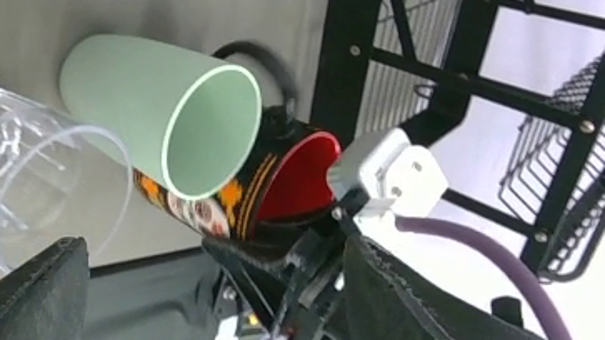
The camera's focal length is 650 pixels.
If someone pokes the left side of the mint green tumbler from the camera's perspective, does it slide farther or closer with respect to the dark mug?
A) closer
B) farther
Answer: A
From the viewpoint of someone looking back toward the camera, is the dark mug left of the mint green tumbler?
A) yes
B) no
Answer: A
